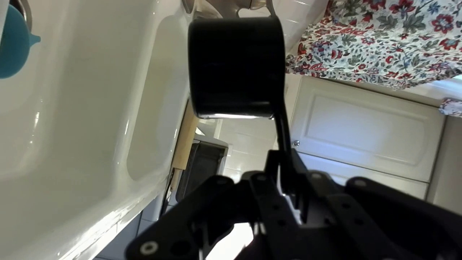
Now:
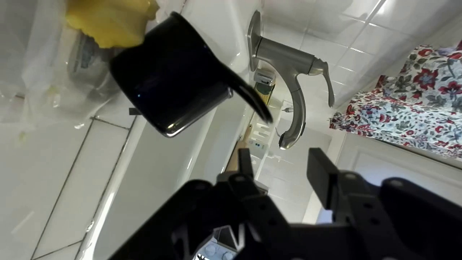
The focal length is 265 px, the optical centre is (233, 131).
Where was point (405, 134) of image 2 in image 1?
[357, 69]
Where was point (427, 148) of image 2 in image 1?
[379, 82]
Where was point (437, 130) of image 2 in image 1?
[388, 60]
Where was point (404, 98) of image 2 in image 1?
[354, 22]
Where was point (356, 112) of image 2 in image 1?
[308, 51]
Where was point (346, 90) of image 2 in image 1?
[296, 28]
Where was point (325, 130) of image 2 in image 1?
hidden
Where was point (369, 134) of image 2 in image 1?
[323, 74]
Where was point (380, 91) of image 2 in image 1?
[330, 21]
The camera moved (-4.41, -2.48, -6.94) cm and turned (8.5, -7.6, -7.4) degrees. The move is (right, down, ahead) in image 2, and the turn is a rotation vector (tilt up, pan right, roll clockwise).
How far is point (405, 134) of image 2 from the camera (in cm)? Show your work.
Same point in image 1: (357, 69)
Lens distortion: small
With the camera's turn undone = (357, 69) rotated by (-8.5, 7.6, 7.4) degrees = (405, 126)
Parallax in y = 126 - 134 = -8 px, too small to triangulate
Depth ~ 82.9 cm
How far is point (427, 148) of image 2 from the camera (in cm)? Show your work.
Same point in image 1: (379, 82)
Lens distortion: small
With the camera's turn undone = (379, 82) rotated by (-8.5, 7.6, 7.4) degrees = (430, 142)
Parallax in y = 142 - 148 = -6 px, too small to triangulate
Depth ~ 89.4 cm
